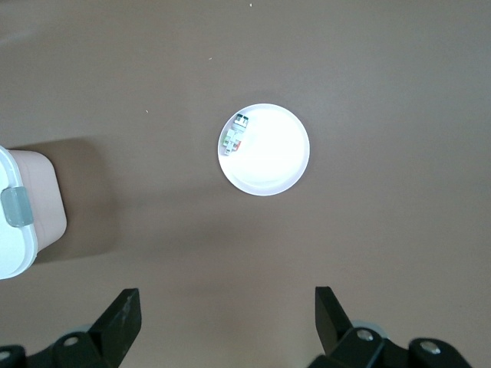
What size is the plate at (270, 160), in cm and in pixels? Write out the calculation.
Physical size ≈ 18.4 cm
Edge pixels: (263, 103), (263, 195)
Size in the image = 195 − 103 = 92 px
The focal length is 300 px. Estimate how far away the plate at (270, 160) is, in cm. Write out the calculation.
Depth = focal length × physical size / size in the image = 300 × 18.4 / 92 = 60.0 cm
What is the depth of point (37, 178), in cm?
55.1
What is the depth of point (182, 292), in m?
0.660
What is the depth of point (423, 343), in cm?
9.8
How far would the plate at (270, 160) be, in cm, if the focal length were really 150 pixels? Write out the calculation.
Depth = focal length × physical size / size in the image = 150 × 18.4 / 92 = 30.0 cm
